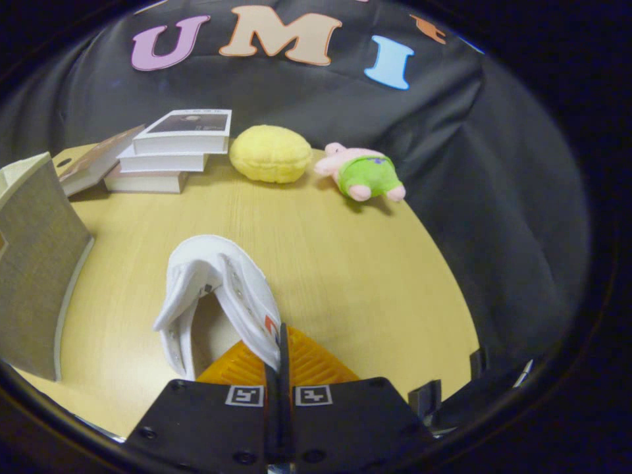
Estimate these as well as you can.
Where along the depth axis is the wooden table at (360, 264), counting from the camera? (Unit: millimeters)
Somewhere near 324mm.

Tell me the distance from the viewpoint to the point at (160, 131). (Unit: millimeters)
About 249mm from the camera.

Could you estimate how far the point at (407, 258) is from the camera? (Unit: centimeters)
Somewhere near 37.5cm.

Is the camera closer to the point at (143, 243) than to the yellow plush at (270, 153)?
yes

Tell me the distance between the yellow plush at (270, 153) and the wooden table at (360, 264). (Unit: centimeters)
approx 25.7cm

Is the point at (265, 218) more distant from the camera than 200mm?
yes

